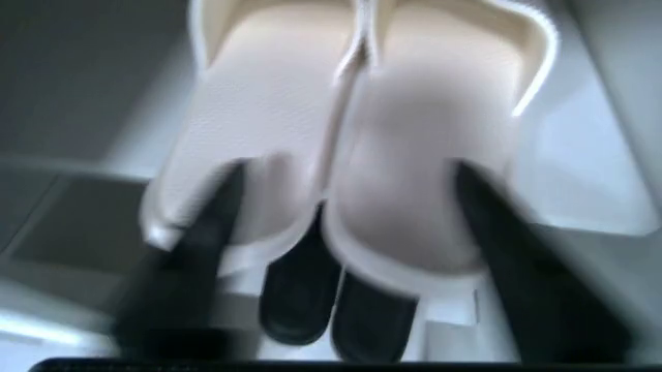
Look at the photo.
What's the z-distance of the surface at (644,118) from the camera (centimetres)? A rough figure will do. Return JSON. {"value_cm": 26}
